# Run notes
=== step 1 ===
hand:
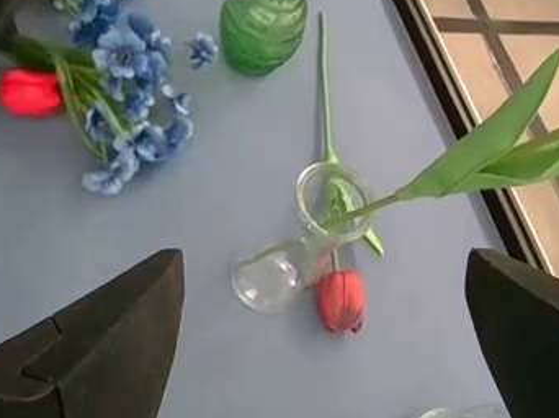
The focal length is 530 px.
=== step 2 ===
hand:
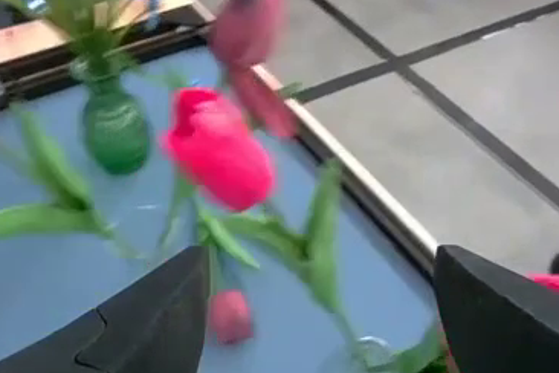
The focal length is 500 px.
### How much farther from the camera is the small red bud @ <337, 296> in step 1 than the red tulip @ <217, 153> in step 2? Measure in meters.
0.233 m

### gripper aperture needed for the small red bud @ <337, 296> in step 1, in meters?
0.037 m

